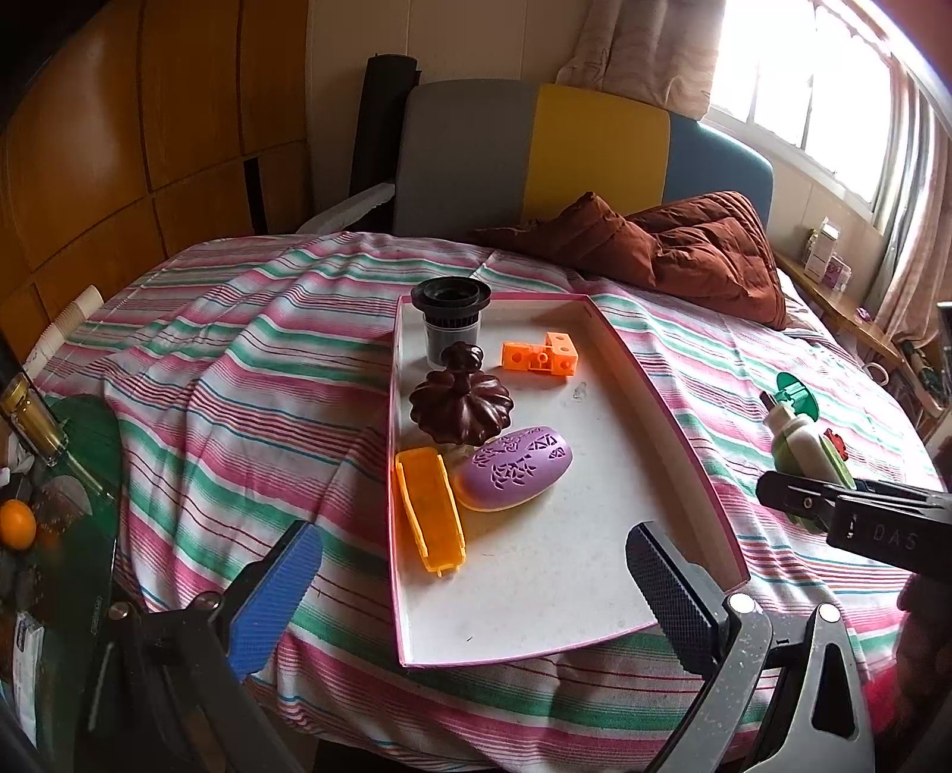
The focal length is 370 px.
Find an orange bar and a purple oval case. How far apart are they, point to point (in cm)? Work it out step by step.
Orange bar: pixel (432, 515), depth ≈ 18.5 cm
Purple oval case: pixel (515, 467), depth ≈ 19.5 cm
Gap in the image plane ≈ 5.0 cm
Depth gap = 19.5 − 18.5 = 1.0 cm
Total distance = √(gap in the image plane² + depth gap²) = √(5.0² + 1.0²) = 5.1 cm
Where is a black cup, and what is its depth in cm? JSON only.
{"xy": [453, 316], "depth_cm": 24.6}
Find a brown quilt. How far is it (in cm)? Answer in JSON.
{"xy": [679, 250], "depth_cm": 42.6}
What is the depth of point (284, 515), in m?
0.20
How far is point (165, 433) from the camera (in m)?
0.23
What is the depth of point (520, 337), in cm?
33.1
